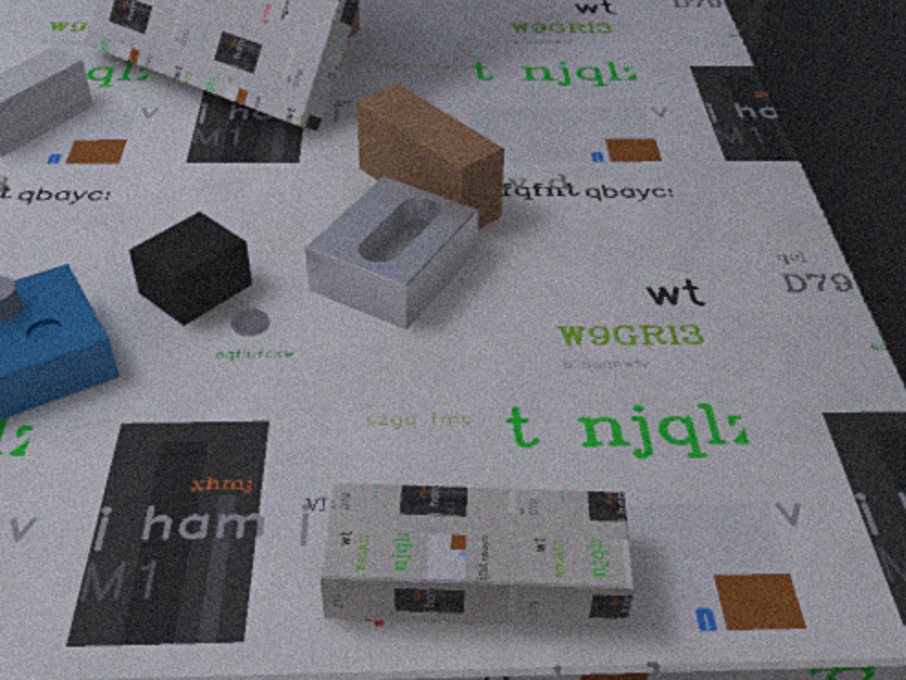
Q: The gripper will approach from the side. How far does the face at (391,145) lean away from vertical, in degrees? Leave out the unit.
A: 0
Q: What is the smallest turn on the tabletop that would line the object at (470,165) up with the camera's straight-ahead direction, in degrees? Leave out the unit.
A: 43
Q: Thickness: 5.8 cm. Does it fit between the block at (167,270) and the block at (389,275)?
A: no
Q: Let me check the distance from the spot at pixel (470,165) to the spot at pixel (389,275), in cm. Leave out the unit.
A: 7.9
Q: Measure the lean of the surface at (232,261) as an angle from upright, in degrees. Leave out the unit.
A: 1
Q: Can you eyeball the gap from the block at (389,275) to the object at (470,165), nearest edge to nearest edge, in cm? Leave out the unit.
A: 0.5
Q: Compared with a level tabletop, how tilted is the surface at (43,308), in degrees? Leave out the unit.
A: 0
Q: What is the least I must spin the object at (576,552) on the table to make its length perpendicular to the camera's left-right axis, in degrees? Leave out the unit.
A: 89
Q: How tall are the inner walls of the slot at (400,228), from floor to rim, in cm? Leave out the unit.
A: 1.4
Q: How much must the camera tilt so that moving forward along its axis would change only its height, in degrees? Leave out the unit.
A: 47
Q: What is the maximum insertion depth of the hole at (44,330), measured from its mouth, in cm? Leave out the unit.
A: 0.3
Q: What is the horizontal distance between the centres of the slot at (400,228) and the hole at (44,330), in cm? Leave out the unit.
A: 17.0
